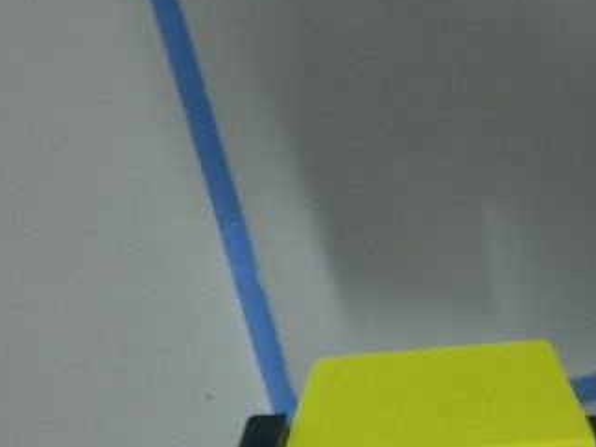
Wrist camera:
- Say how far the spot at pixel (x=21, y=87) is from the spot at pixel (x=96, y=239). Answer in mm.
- 60 mm
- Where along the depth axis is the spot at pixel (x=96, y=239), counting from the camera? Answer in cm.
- 31.5 cm
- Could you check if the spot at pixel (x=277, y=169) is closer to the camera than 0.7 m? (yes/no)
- yes
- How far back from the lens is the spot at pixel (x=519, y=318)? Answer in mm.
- 294 mm
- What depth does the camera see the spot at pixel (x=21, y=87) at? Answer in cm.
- 30.9 cm
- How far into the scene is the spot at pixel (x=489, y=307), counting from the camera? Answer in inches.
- 11.6 in
